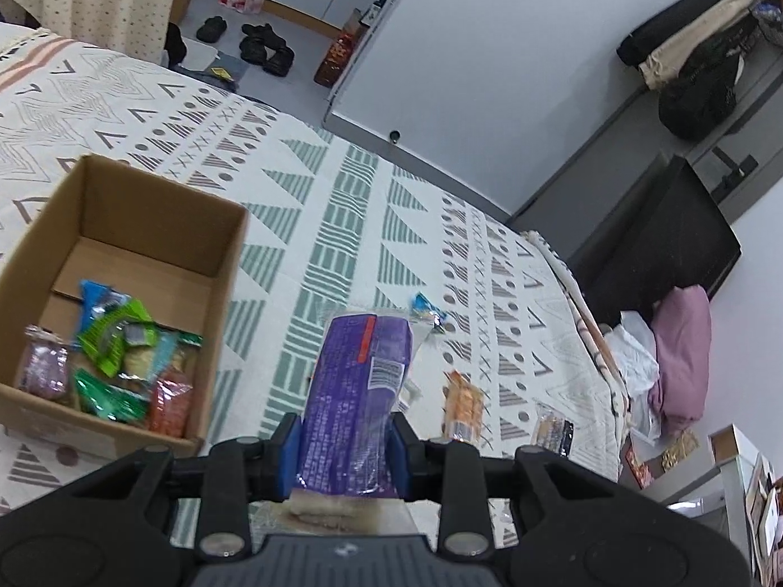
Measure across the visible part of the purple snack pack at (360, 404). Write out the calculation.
Real size ~ 3.0 cm
Edges: (308, 397), (391, 409)
Apparent size = sqrt((391 - 308)**2 + (409 - 397)**2) = 84 px
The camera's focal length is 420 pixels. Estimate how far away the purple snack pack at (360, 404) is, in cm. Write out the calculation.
Distance = focal length * real size / apparent size = 420 * 3.0 / 84 = 15.0 cm
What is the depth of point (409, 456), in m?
0.107
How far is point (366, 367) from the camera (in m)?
0.153
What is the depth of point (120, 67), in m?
0.510
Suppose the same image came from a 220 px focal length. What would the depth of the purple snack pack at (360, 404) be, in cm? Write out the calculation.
Distance = focal length * real size / apparent size = 220 * 3.0 / 84 = 7.9 cm
